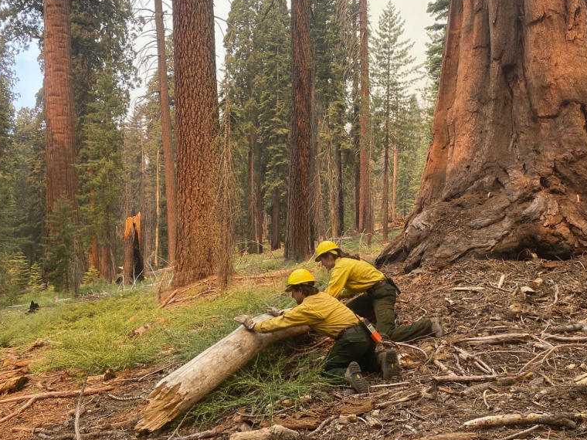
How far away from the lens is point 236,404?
3662 millimetres

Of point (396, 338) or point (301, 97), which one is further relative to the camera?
point (301, 97)

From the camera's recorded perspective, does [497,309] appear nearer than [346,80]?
Yes

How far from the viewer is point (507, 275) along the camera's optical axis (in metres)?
5.08

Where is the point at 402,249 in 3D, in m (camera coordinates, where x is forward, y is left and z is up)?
(6.74, -1.74, -0.47)

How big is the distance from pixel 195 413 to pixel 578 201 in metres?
5.11

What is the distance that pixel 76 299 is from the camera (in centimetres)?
1028

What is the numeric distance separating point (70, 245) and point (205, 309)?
6.43m

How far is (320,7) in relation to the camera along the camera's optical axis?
22906 millimetres

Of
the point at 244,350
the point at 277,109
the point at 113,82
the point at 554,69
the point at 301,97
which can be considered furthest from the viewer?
the point at 277,109

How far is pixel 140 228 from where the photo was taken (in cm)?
1495

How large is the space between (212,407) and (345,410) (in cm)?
115

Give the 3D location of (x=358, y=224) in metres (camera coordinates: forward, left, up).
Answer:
(24.95, -3.83, -0.24)

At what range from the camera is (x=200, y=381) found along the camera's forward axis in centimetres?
366

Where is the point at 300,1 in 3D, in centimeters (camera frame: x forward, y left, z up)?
(1150, -20, 587)

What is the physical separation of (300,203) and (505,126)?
6.12 meters

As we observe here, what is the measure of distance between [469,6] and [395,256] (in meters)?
4.24

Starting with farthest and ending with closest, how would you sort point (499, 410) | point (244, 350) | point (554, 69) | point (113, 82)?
1. point (113, 82)
2. point (554, 69)
3. point (244, 350)
4. point (499, 410)

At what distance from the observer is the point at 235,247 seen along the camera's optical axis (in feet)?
25.5

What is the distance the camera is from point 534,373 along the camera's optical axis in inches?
128

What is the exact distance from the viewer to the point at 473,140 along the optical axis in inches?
250

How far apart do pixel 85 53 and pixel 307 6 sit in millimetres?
13308

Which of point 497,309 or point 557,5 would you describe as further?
point 557,5
